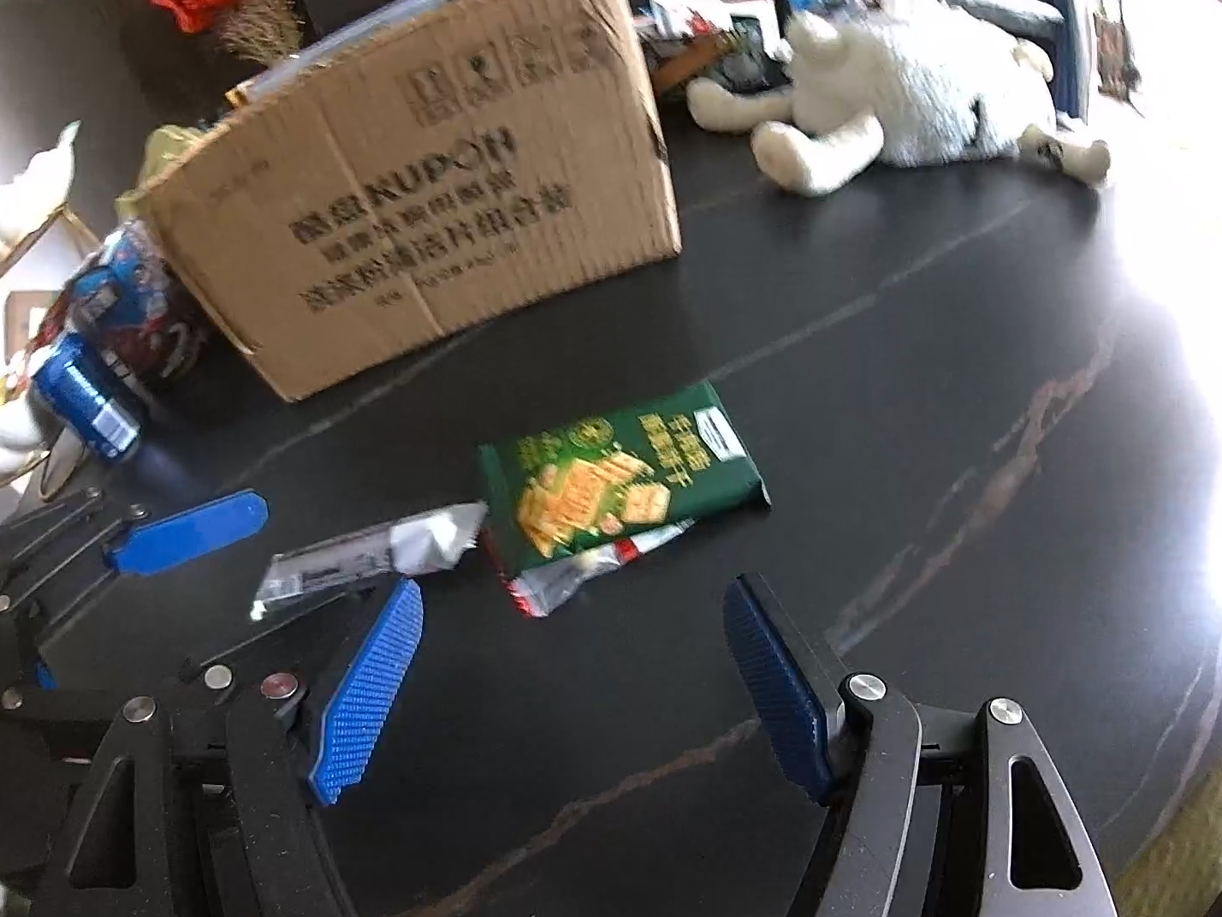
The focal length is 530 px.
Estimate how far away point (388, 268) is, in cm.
22.5
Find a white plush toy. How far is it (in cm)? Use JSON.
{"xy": [909, 83], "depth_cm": 21.9}
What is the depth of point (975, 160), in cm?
25.9
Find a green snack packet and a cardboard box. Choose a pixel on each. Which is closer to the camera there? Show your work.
Green snack packet: pixel (596, 481), depth ≈ 16.3 cm
Cardboard box: pixel (471, 164), depth ≈ 19.7 cm
Comparison: 16.3 < 19.7
Answer: green snack packet
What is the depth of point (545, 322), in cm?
25.3
